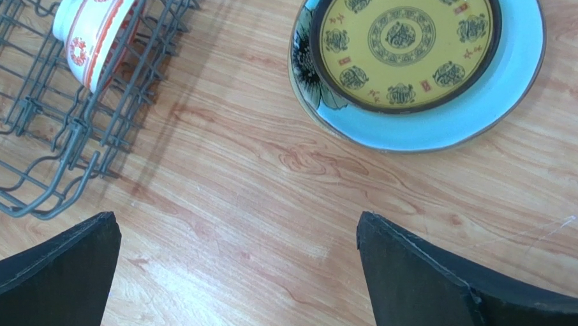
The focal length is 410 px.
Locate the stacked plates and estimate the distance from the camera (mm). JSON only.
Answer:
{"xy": [406, 34], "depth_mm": 374}

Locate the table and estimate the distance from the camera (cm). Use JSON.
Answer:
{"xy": [266, 187], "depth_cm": 39.2}

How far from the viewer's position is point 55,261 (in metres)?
0.093

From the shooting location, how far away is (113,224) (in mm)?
139

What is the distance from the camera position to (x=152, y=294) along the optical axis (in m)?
0.387

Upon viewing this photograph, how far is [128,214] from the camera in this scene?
1.346 feet

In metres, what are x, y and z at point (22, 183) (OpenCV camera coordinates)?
(-0.289, 0.022, 0.412)

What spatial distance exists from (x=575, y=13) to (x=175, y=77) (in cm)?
36.8

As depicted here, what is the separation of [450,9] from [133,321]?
40.7 centimetres

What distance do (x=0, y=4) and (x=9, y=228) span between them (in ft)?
0.982

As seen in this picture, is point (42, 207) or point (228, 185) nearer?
point (228, 185)

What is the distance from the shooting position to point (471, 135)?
0.337 m

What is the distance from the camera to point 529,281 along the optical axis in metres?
0.340

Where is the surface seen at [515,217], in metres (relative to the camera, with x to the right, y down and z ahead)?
(0.180, 0.044, 0.352)

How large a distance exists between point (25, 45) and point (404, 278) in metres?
0.550

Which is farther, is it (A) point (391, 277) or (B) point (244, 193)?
(B) point (244, 193)

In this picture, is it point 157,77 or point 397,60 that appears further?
point 157,77

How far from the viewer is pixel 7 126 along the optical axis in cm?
46.4

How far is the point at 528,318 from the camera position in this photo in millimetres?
65
